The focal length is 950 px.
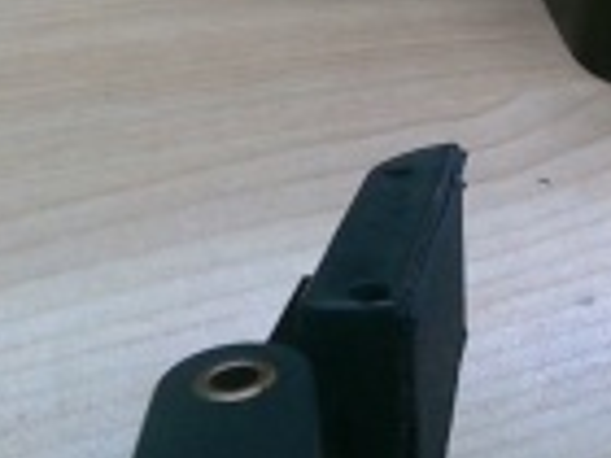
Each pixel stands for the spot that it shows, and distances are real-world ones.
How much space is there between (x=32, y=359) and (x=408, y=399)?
5.11 inches

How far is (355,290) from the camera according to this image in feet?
0.25

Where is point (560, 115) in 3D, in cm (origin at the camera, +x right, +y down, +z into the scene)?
(5.9, -2.6, 21.5)

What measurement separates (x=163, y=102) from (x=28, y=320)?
5.6cm

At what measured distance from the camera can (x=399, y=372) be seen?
0.08 m

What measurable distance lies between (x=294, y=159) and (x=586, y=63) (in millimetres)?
74

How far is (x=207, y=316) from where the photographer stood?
0.640ft

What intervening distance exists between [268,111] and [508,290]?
0.228 feet

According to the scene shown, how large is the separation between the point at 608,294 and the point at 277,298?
0.220ft

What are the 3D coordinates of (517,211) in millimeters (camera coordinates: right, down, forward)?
(46, -4, 202)

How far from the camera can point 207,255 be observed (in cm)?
20.2

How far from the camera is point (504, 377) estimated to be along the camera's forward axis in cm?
18.2

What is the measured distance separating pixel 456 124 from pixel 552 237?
36mm

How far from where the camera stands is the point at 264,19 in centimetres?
23.7

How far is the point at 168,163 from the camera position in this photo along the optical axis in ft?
0.71

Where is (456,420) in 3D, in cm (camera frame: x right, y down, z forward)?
(2.8, 3.6, 17.8)

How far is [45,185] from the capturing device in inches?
8.43

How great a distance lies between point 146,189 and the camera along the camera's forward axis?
0.21 meters
